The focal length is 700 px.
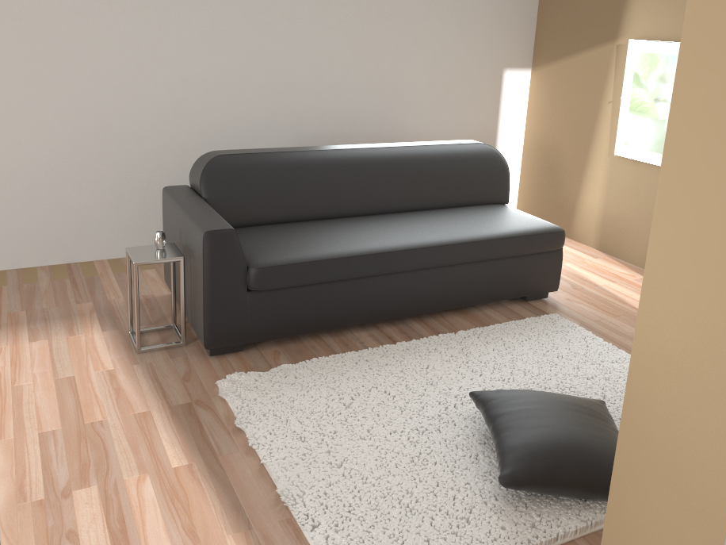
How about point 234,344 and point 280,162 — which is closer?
point 234,344

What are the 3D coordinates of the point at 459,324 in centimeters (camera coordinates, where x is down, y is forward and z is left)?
(28, 394, -54)

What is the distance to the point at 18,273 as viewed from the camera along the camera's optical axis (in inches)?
170

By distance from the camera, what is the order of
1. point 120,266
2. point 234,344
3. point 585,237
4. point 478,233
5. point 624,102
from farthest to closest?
point 585,237, point 624,102, point 120,266, point 478,233, point 234,344

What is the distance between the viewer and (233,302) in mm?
3339

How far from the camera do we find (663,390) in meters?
1.35

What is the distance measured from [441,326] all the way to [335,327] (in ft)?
2.03

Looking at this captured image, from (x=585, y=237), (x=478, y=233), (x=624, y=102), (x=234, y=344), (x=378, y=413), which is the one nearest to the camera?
(x=378, y=413)

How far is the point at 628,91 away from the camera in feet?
15.8

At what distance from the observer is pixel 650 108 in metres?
4.67

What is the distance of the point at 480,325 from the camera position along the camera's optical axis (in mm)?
3934

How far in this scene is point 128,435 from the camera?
2.80 meters

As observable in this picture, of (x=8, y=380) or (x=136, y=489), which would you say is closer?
(x=136, y=489)

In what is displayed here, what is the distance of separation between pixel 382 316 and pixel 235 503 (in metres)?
1.52

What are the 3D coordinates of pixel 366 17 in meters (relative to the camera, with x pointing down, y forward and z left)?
(-1.83, 4.86, -0.03)

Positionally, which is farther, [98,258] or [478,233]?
[98,258]

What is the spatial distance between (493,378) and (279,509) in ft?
4.21

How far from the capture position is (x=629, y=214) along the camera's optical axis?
5.01 m

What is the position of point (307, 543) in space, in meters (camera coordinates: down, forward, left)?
(0.85, 2.31, 0.18)

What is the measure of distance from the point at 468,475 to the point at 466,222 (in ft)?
6.03

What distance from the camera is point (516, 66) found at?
221 inches

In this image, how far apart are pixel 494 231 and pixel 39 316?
8.35 ft

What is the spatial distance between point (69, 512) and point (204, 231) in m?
1.28
